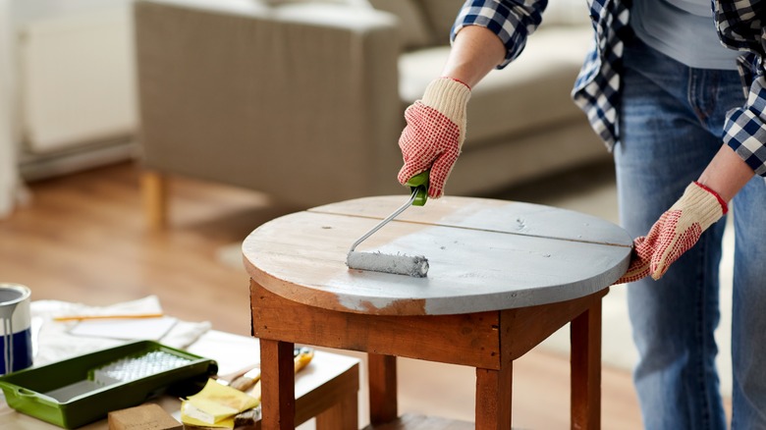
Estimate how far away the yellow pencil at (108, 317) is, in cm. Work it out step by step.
Edge pixels: (53, 318), (163, 314)
True size across the line of sight ≈ 18.6 cm
Size in pixels = √((163 - 53)² + (318 - 314)²) = 110 px
Focal length ≈ 1950 px
Depth = focal length × true size / size in pixels = 1950 × 18.6 / 110 = 329.7 cm
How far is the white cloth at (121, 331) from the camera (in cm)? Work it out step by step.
Edge pixels: (32, 344), (210, 323)
True size across the line of sight ≈ 29.6 cm
Size in pixels = √((210 - 32)² + (344 - 323)²) = 179 px
Depth = focal length × true size / size in pixels = 1950 × 29.6 / 179 = 322.5 cm
